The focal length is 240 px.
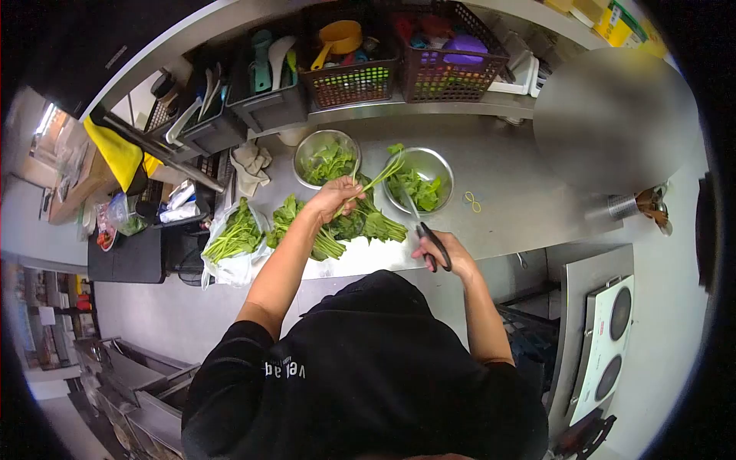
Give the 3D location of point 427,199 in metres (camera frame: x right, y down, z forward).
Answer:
(0.195, -0.092, 0.621)

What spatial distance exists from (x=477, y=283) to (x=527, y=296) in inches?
58.16

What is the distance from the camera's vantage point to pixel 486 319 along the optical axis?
375mm

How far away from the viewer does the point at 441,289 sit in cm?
139.2

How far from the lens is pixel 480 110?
2.118 feet

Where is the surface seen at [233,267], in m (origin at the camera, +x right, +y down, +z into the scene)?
(-0.364, 0.101, 0.623)

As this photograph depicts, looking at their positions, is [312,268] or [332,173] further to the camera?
[312,268]

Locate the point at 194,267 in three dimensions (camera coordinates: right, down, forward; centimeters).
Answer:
(-85.0, 17.9, 100.8)

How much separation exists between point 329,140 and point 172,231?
985 mm

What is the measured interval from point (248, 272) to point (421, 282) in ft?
4.007

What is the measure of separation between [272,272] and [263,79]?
0.391 m

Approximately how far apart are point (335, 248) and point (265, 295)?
293 mm

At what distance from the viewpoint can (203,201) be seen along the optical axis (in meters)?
0.655

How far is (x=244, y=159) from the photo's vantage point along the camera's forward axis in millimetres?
666

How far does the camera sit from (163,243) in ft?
3.170

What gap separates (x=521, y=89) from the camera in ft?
1.209

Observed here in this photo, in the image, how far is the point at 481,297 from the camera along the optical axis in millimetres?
387

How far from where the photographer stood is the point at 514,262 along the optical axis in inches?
51.12

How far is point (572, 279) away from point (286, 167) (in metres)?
1.034
